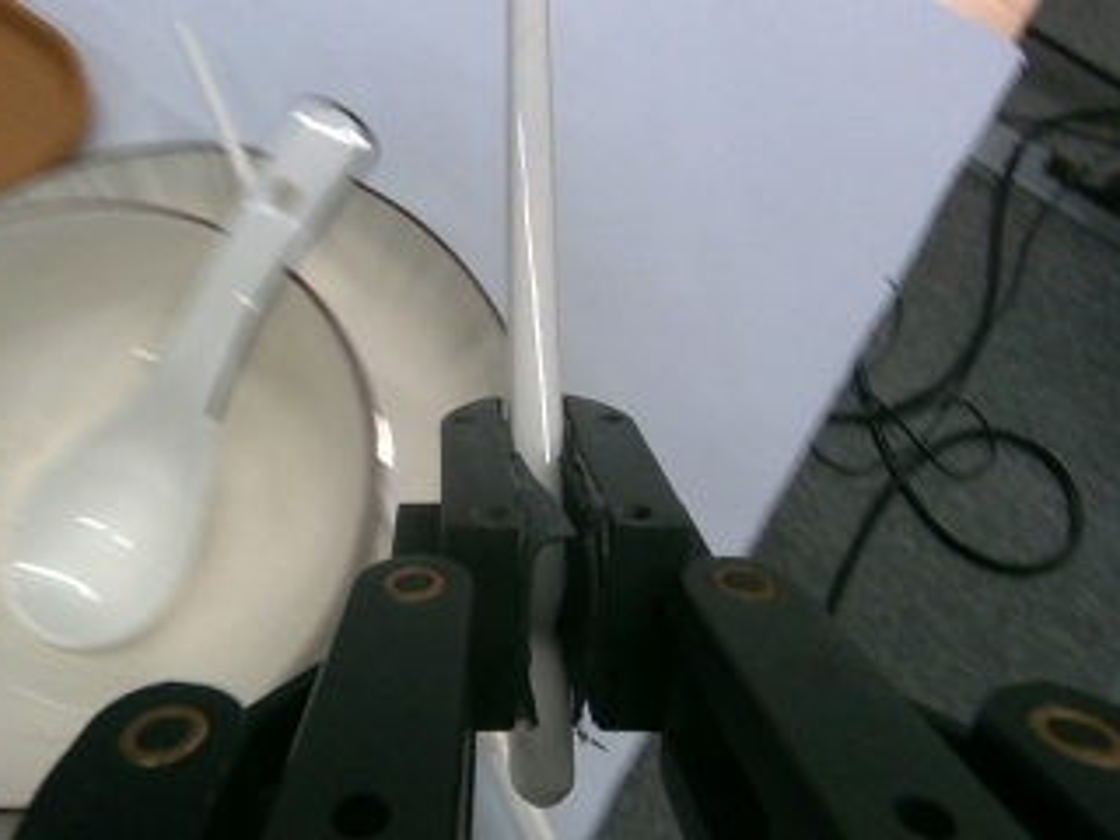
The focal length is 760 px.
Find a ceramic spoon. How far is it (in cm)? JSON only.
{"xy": [110, 516], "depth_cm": 17.8}
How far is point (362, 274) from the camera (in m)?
0.22
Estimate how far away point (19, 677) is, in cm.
16.8
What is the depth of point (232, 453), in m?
0.20
